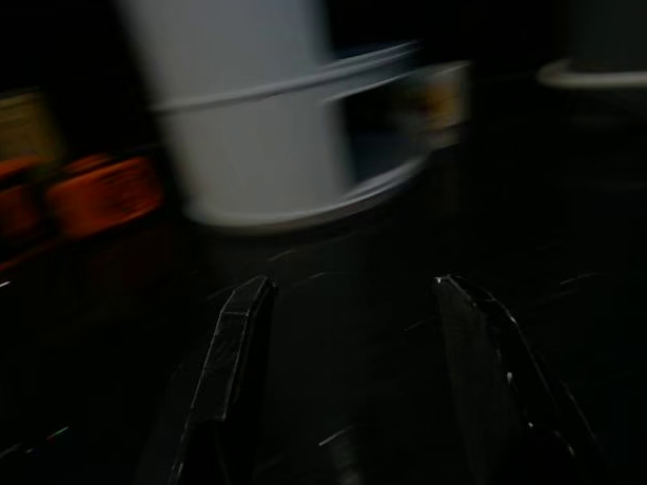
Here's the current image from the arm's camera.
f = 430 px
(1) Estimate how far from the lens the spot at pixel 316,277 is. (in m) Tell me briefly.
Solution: 0.271 m, roughly.
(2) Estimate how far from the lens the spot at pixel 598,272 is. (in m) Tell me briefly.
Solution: 0.215 m, roughly.
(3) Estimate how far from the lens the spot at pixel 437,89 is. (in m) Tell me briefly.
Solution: 0.420 m, roughly.
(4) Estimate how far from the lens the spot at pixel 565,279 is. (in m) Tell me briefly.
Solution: 0.215 m, roughly.
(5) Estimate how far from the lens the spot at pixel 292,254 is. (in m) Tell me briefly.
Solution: 0.304 m, roughly.
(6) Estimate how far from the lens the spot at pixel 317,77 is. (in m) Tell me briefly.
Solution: 0.292 m, roughly.
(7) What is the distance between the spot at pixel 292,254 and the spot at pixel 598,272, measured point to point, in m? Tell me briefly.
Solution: Estimated: 0.185 m.
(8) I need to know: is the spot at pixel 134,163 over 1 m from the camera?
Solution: no
